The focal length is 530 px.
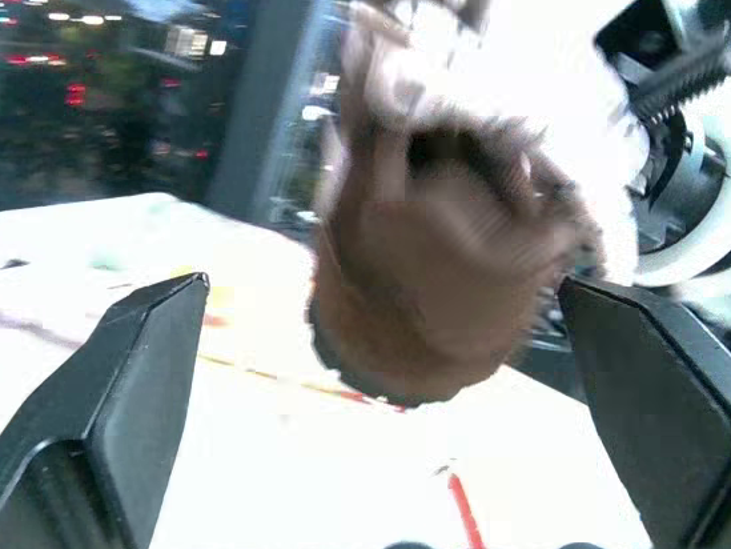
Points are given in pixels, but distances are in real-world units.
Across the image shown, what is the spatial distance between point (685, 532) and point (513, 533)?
14.78 inches

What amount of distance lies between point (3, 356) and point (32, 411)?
0.373 metres

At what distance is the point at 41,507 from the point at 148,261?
1.770 ft

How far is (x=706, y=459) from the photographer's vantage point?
6.6 centimetres

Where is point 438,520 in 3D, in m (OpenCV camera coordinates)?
(0.053, 0.177, 0.382)

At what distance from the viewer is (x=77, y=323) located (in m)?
0.376

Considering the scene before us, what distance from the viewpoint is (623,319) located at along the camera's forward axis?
0.279ft

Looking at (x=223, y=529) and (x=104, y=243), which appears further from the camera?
(x=104, y=243)

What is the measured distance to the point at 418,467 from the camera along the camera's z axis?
426mm

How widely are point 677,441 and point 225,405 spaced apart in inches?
14.52

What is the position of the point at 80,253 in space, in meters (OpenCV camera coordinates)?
(-0.288, -0.021, 0.516)

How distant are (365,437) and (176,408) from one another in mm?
366

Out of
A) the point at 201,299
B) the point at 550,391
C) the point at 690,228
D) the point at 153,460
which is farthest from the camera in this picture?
the point at 550,391

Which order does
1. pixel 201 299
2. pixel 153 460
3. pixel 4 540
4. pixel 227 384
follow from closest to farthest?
pixel 4 540
pixel 153 460
pixel 201 299
pixel 227 384

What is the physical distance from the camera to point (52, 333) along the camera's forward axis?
37.5 cm

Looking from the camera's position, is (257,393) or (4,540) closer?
(4,540)

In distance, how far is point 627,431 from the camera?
0.083 m

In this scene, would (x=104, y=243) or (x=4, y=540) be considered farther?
(x=104, y=243)

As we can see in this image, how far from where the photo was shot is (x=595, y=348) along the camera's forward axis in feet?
0.307

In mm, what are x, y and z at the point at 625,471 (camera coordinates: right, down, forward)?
(41, 31, 84)

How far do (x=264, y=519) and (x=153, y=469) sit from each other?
0.903 ft

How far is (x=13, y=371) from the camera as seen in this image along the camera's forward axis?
353 mm

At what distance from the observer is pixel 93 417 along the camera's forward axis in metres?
0.060
